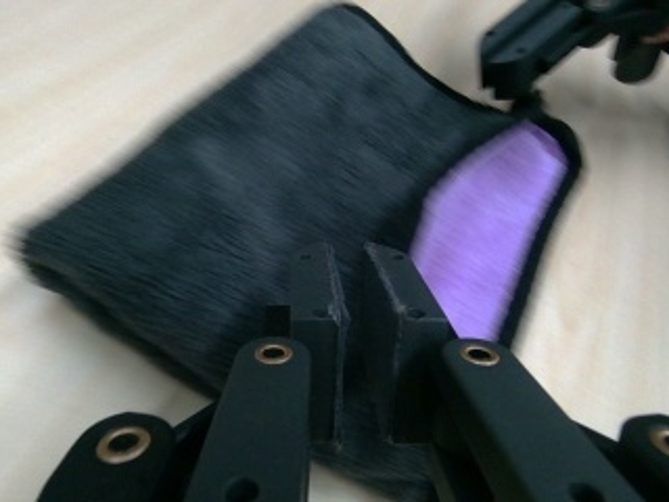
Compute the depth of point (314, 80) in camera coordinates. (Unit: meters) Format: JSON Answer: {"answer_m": 0.204}
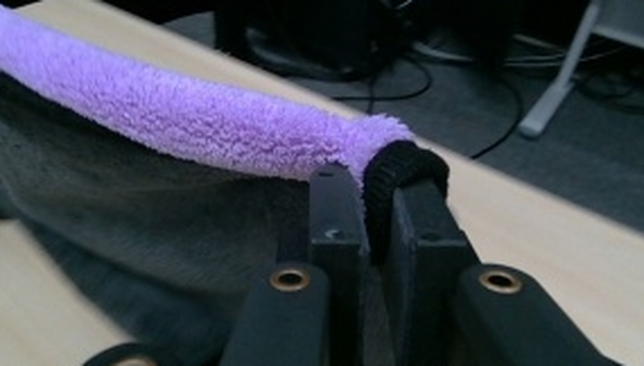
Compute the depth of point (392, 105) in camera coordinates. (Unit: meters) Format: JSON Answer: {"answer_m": 1.830}
